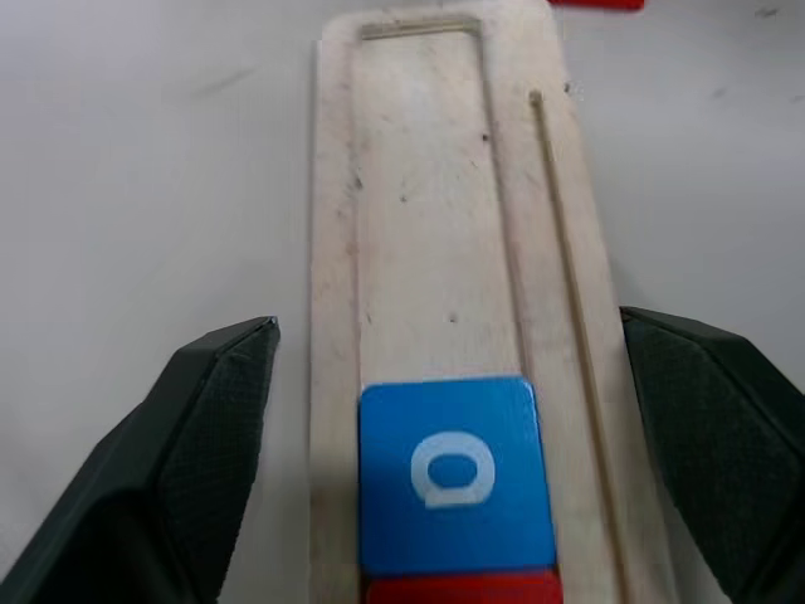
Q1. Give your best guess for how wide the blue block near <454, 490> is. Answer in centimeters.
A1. Roughly 3.3 cm.

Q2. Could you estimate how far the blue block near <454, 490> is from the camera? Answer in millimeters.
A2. Roughly 86 mm.

